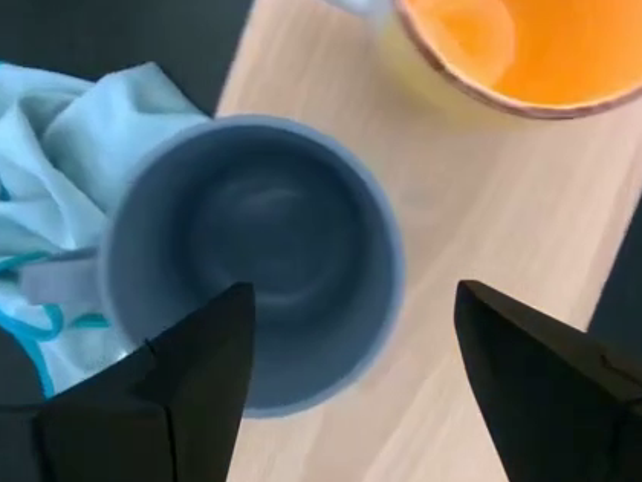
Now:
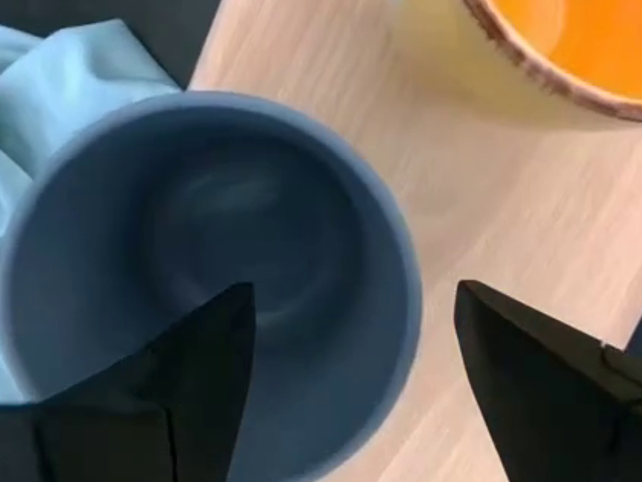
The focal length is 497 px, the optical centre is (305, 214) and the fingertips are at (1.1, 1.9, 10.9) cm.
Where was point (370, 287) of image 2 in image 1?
[369, 277]
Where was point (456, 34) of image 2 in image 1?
[416, 67]
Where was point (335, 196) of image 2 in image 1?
[341, 196]
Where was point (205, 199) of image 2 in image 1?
[235, 203]
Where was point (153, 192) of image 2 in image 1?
[194, 198]
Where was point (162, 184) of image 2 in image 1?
[201, 192]
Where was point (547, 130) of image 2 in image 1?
[507, 131]
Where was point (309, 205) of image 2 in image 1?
[320, 201]
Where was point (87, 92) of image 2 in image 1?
[132, 125]
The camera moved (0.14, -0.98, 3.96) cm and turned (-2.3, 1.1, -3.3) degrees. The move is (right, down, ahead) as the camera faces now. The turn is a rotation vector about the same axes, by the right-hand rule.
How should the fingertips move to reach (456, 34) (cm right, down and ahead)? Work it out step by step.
Same point in image 1: (416, 67)
Lens distortion: small
Corrected for the turn = (416, 67) rotated by (2.3, -1.1, 3.3) degrees = (416, 52)
Parallax in x = 416 − 456 = -40 px
Pixels from centre = 416 − 305 = 111 px
Depth = (focal length × move right − pixels from centre × move ahead) ÷ parallax = (497 × 0.14 − 111 × 3.96) ÷ (-40) = (69.58 − 439.56) ÷ (-40) = -369.98 ÷ (-40) = 9.2 cm
Right of the camera = (x − centre x) × depth ÷ focal length = (456 − 305) × 9.2 ÷ 497 = 2.8 cm
Down from the camera = (y − centre y) × depth ÷ focal length = (34 − 214) × 9.2 ÷ 497 = -3.3 cm
From the fingertips = (right, down, depth) − fingertips = (2.8, -3.3, 9.2) − (1.1, 1.9, 10.9) = (1.7, -5.2, -1.7) cm
If I closed now, would that point be between the fingertips? no
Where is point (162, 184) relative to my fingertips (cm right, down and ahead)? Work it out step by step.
Same point in image 1: (201, 192)
Lens distortion: small
Corrected for the turn = (201, 192) rotated by (2.3, -1.1, 3.3) degrees = (193, 166)
Parallax in x = 193 − 162 = 31 px
Pixels from centre = 193 − 305 = -112 px
Depth = (focal length × move right − pixels from centre × move ahead) ÷ parallax = (497 × 0.14 − (-112) × 3.96) ÷ 31 = (69.58 − (-443.52)) ÷ 31 = 513.1 ÷ 31 = 16.6 cm
Right of the camera = (x − centre x) × depth ÷ focal length = (162 − 305) × 16.6 ÷ 497 = -4.8 cm
Down from the camera = (y − centre y) × depth ÷ focal length = (184 − 214) × 16.6 ÷ 497 = -1.0 cm
From the fingertips = (right, down, depth) − fingertips = (-4.8, -1.0, 16.6) − (1.1, 1.9, 10.9) = (-5.9, -2.9, 5.7) cm
If I closed now, would that point be between the fingertips? no
